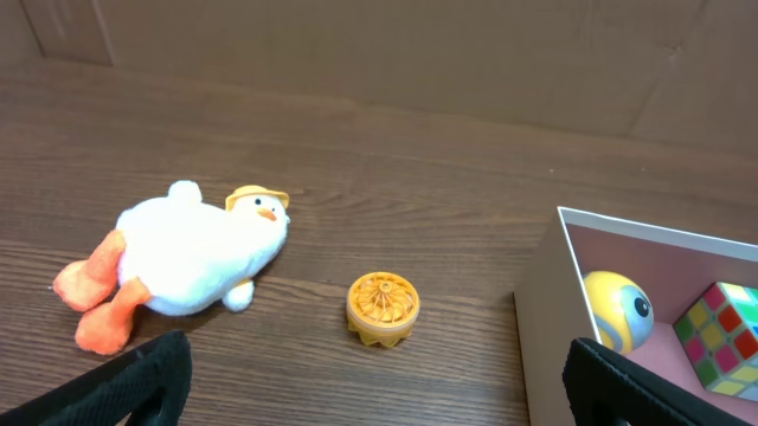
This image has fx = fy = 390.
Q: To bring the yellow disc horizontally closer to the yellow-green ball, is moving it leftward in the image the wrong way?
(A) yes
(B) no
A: A
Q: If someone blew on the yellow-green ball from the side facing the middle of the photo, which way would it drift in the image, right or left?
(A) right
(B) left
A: A
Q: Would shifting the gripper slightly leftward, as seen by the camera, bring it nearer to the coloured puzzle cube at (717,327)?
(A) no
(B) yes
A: A
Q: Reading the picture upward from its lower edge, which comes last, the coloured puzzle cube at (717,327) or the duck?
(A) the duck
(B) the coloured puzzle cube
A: A
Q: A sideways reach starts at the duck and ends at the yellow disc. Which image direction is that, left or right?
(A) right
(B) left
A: A
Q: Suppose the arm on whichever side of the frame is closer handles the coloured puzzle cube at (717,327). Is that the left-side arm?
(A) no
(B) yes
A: A
